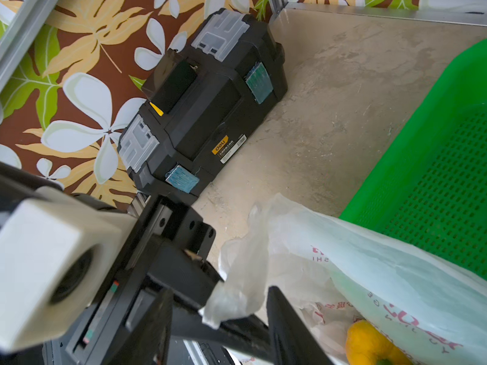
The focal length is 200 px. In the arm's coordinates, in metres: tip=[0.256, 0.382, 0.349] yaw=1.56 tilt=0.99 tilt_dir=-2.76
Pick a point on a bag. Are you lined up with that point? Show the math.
Bag: pixel (427, 323)
Where the gripper would land, going straight down: (229, 297)
Gap right in the image ≈ 0.099 m
Gap up in the image ≈ -0.019 m
Image right, in the arm's axes = (cos(yaw), sin(yaw)) = (cos(1.56), sin(1.56)) = (0.011, 1.000)
Image up, in the arm's axes = (-sin(yaw), cos(yaw)) = (-1.000, 0.011)
Move = gap right · image right + gap up · image up = 0.099 · (0.011, 1.000) + (-0.019) · (-1.000, 0.011) = (0.020, 0.099) m
Goal = tip + move = (0.256, 0.382) + (0.020, 0.099) = (0.276, 0.481) m
Length of the move = √(0.020² + 0.099²) = 0.101 m
Lined up (within 0.02 m)? 0.101 ≥ 0.02, so no
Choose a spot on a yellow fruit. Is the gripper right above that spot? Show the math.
Yellow fruit: pixel (368, 346)
Where the gripper would land, going straight down: (229, 297)
Gap right in the image ≈ 0.059 m
Gap up in the image ≈ -0.063 m
Image right, in the arm's axes = (cos(yaw), sin(yaw)) = (cos(1.56), sin(1.56)) = (0.011, 1.000)
Image up, in the arm's axes = (-sin(yaw), cos(yaw)) = (-1.000, 0.011)
Move = gap right · image right + gap up · image up = 0.059 · (0.011, 1.000) + (-0.063) · (-1.000, 0.011) = (0.064, 0.058) m
Goal = tip + move = (0.256, 0.382) + (0.064, 0.058) = (0.320, 0.440) m
Length of the move = √(0.064² + 0.058²) = 0.086 m
Lined up (within 0.02 m)? 0.086 ≥ 0.02, so no
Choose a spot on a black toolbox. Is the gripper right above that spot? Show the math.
Black toolbox: pixel (214, 88)
Where the gripper would land, going straight down: (229, 297)
Gap right in the image ≈ -0.102 m
Gap up in the image ≈ 0.323 m
Image right, in the arm's axes = (cos(yaw), sin(yaw)) = (cos(1.56), sin(1.56)) = (0.011, 1.000)
Image up, in the arm's axes = (-sin(yaw), cos(yaw)) = (-1.000, 0.011)
Move = gap right · image right + gap up · image up = -0.102 · (0.011, 1.000) + 0.323 · (-1.000, 0.011) = (-0.324, -0.098) m
Goal = tip + move = (0.256, 0.382) + (-0.324, -0.098) = (-0.068, 0.284) m
Length of the move = √((-0.324)² + (-0.098)²) = 0.338 m
Lined up (within 0.02 m)? 0.338 ≥ 0.02, so no
